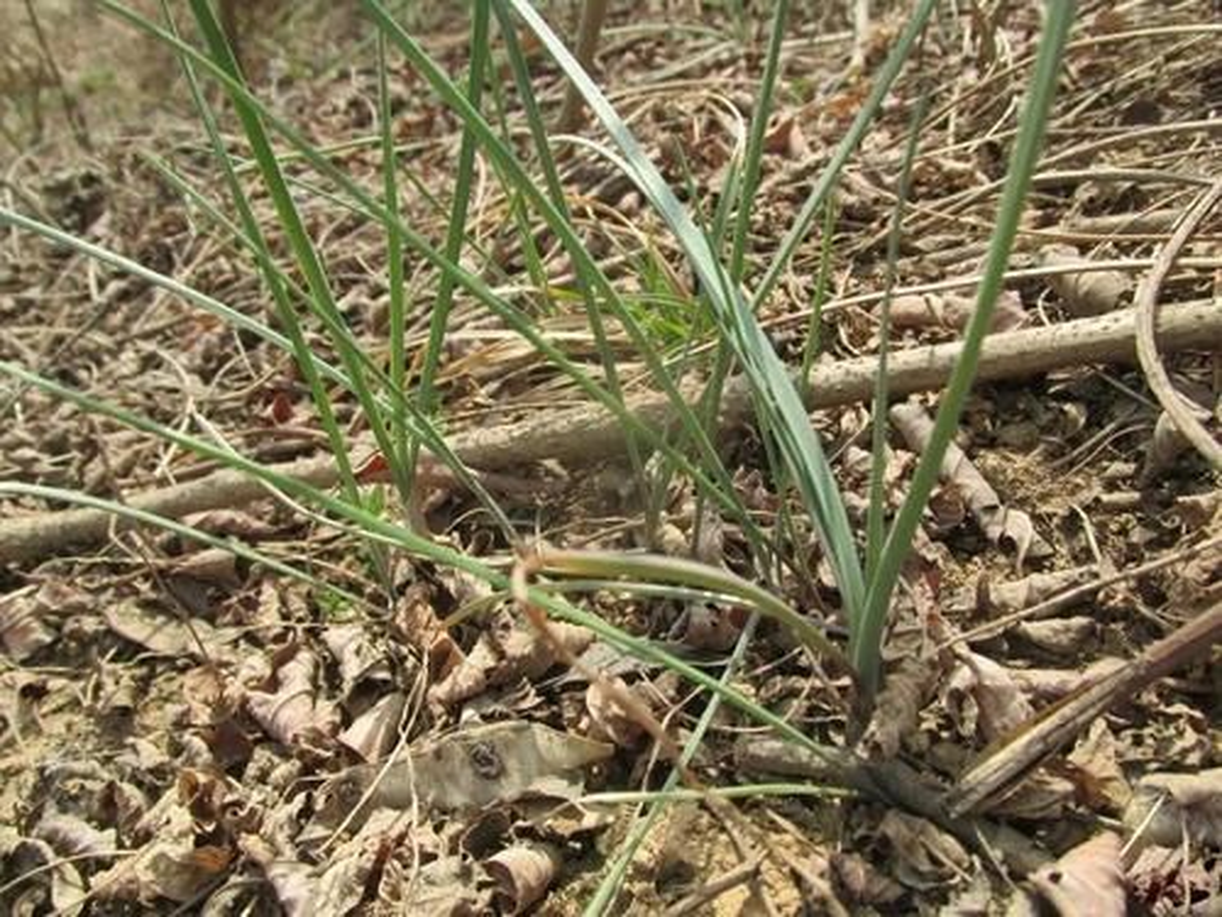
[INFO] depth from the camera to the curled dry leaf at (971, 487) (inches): 15
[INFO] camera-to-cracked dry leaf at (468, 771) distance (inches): 14
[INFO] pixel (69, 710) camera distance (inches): 16
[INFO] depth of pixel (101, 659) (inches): 17
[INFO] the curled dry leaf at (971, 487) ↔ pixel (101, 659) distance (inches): 8
